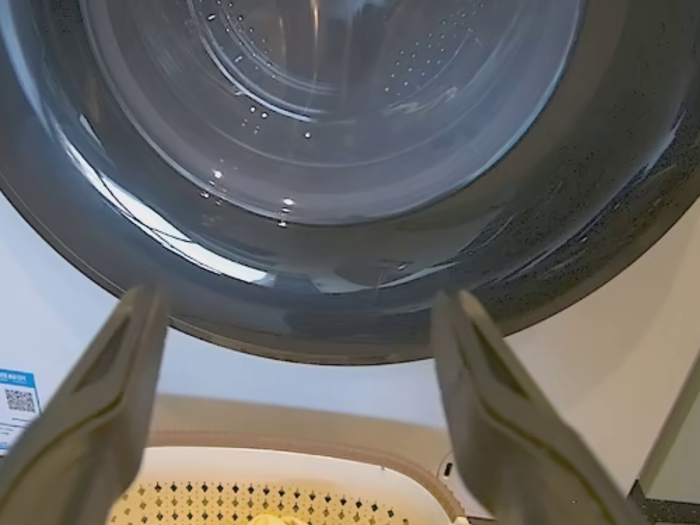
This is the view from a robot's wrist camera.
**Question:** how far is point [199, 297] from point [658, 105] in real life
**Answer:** around 0.311 m

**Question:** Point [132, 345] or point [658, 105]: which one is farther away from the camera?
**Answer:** point [658, 105]

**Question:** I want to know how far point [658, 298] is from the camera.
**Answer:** around 0.502 m

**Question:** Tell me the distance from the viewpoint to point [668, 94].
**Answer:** around 0.380 m

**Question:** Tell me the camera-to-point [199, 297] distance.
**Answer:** around 0.480 m

